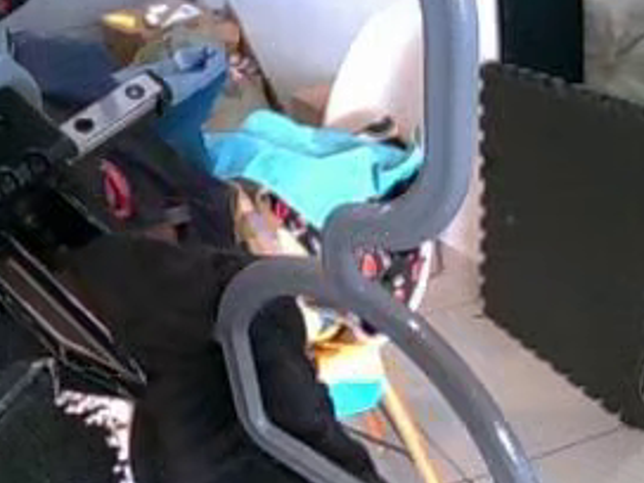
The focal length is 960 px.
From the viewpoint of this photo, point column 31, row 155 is 262 mm away.
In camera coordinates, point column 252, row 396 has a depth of 309 mm.
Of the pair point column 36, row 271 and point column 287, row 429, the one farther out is point column 287, row 429.
